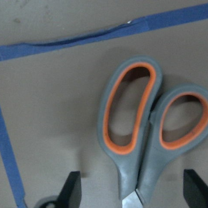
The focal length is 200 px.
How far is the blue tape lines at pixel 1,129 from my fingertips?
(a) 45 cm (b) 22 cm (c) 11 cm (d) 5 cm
c
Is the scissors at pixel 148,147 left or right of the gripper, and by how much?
Right 1 cm.
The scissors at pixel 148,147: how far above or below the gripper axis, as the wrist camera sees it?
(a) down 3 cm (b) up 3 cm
b
